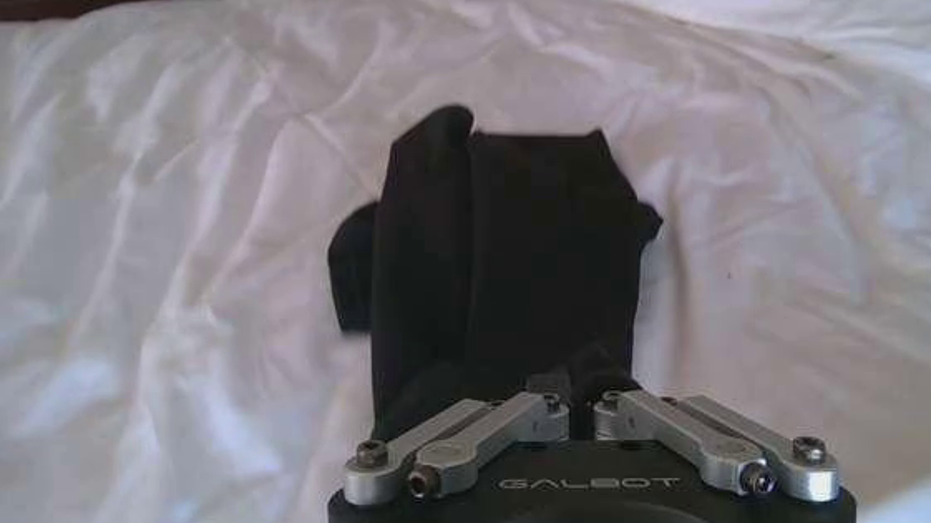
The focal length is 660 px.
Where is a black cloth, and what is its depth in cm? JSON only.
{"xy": [492, 266], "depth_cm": 45.2}
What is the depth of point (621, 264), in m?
0.472
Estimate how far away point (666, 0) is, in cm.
108.2
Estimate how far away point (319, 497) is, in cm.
33.3
